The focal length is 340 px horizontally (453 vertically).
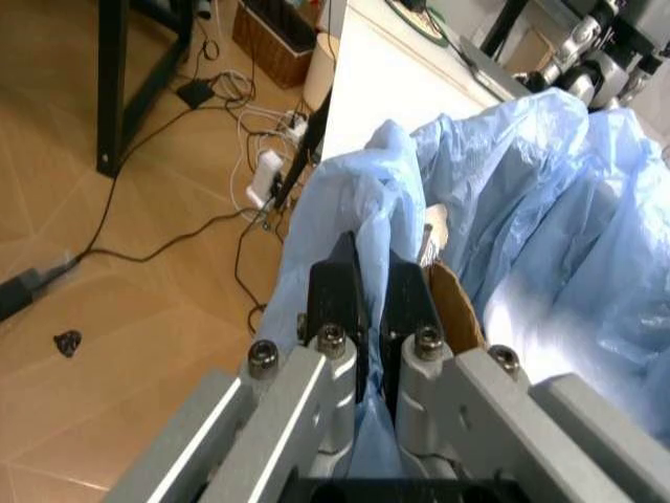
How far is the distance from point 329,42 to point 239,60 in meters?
0.49

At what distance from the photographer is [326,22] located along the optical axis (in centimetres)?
209.7

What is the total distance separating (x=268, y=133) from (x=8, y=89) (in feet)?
2.98

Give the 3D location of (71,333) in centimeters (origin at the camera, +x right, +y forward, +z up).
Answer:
(-65.1, 82.2, -14.8)

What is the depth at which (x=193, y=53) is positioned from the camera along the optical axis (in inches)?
64.47

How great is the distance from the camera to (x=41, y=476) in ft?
2.23

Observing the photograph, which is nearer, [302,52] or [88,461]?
[88,461]

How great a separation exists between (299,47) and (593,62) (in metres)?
1.32

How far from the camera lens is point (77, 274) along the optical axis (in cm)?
89.6

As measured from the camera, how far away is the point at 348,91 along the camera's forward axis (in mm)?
389

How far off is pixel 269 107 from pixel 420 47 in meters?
1.23

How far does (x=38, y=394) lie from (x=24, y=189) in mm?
473

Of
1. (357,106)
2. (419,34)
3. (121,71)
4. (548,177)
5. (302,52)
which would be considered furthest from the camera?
(302,52)

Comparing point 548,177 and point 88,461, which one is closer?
point 548,177

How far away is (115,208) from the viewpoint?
104.3 cm

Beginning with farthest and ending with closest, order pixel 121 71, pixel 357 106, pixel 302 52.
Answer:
pixel 302 52 → pixel 121 71 → pixel 357 106

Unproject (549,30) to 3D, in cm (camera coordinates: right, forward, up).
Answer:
(136.9, 214.6, 106.8)

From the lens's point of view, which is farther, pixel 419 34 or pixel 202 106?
pixel 202 106

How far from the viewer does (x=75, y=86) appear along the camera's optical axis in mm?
1199

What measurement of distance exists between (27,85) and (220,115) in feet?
2.13

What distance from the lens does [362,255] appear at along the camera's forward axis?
11.5 centimetres

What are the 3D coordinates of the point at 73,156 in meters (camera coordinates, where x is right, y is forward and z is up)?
(-0.834, 1.061, 0.232)

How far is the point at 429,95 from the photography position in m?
0.52
